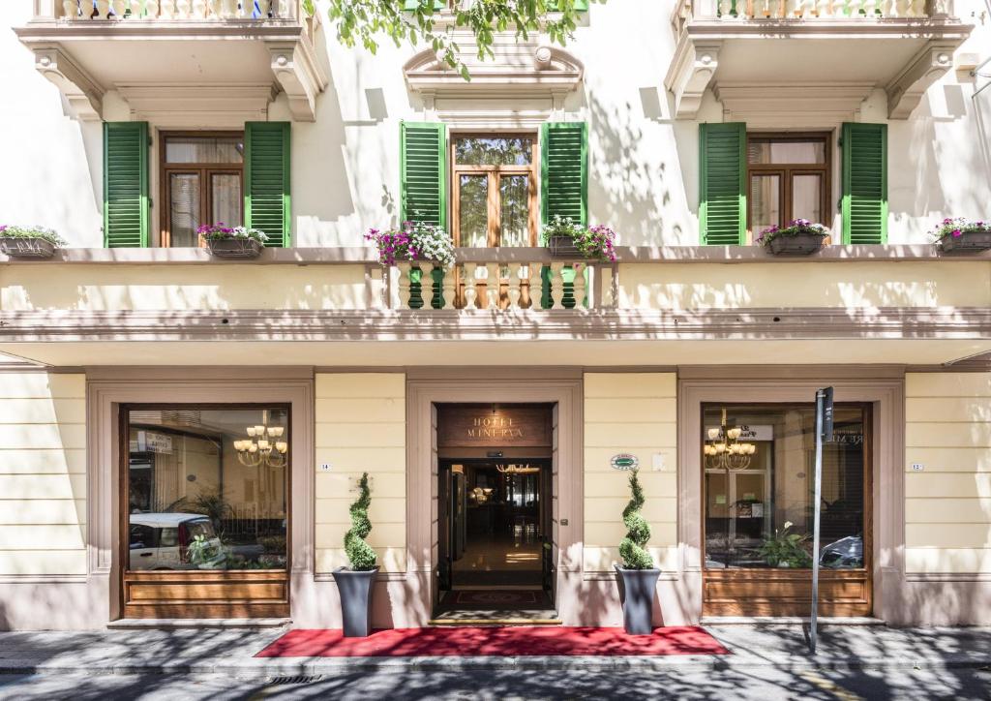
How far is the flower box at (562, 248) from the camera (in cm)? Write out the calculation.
Edges: (547, 247), (577, 247)
True size ≈ 34.1 cm
Apparent size = 577 - 547 = 30 px
Focal length ≈ 660 px
Depth = focal length · true size / apparent size = 660 · 34.1 / 30 = 750.2 cm
